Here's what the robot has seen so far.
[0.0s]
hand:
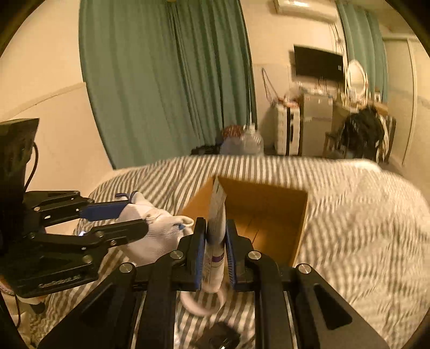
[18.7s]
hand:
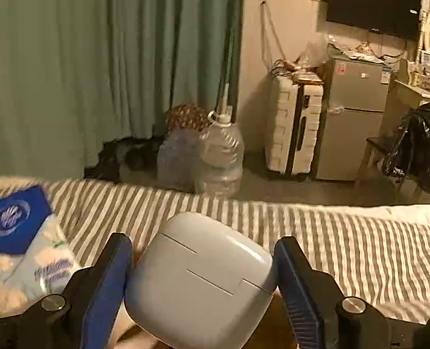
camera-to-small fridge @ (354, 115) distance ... 1849 millimetres
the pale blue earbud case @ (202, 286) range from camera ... 109 millimetres
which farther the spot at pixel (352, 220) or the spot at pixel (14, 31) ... The spot at pixel (14, 31)
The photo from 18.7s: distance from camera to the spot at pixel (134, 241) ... 492 millimetres
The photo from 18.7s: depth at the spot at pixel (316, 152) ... 1990 millimetres
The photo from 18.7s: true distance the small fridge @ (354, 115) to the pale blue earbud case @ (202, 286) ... 1984 millimetres
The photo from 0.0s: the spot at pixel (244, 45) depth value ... 1600 millimetres
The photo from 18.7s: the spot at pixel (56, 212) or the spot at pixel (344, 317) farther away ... The spot at pixel (56, 212)
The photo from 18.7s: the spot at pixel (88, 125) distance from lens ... 1927 millimetres
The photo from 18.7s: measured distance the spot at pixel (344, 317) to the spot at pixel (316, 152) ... 2019 millimetres
